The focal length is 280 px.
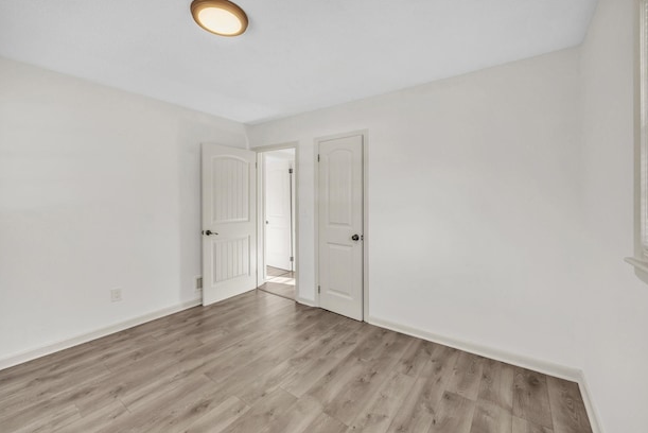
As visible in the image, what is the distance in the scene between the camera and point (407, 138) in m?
2.69

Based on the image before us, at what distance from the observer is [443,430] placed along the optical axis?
1.57 meters

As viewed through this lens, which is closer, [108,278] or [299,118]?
[108,278]

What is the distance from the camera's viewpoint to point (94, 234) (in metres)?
2.70

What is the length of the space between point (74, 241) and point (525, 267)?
3.86 metres

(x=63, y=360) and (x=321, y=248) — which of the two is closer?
(x=63, y=360)

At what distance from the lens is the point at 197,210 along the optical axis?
355 cm

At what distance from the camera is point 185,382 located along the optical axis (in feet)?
6.68

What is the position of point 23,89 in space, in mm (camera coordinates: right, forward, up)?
(-2424, 2330, 1024)

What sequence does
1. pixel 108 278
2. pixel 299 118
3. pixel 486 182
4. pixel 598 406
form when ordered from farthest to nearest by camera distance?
pixel 299 118 > pixel 108 278 > pixel 486 182 > pixel 598 406

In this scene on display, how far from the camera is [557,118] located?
200 cm

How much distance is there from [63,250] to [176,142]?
1.53 m

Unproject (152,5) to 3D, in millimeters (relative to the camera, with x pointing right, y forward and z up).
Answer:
(-966, 1612, 1187)

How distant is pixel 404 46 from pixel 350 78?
0.62 m

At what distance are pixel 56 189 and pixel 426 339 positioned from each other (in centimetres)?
358

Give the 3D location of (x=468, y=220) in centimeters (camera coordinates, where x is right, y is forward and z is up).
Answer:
(124, 238, -3)

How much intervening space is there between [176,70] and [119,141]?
1039 mm

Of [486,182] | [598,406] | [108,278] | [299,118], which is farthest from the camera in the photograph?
[299,118]

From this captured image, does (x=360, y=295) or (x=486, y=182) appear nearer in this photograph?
(x=486, y=182)

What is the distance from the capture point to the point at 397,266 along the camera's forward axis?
279 cm

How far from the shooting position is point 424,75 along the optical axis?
244 centimetres

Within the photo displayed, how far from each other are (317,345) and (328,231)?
4.16 ft

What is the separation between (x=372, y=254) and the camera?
117 inches
